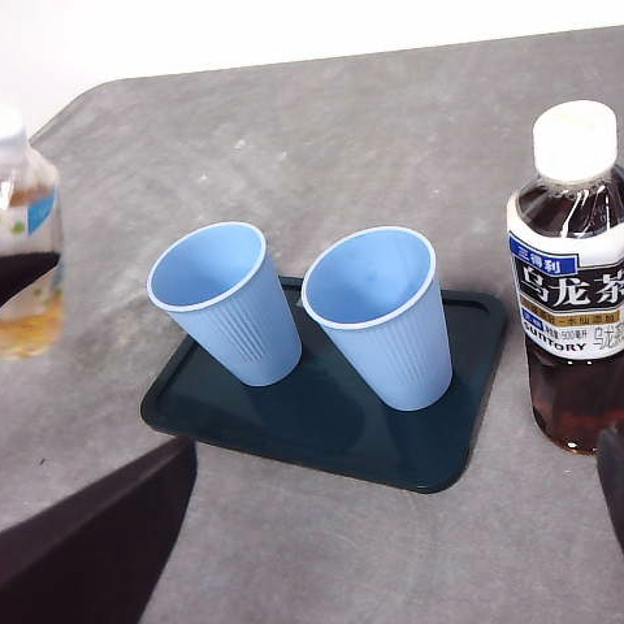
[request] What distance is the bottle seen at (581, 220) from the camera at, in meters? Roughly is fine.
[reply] 0.23
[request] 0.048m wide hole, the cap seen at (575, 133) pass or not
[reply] yes
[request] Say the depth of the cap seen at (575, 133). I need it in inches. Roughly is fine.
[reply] 9
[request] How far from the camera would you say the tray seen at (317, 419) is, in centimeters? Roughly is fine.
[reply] 42
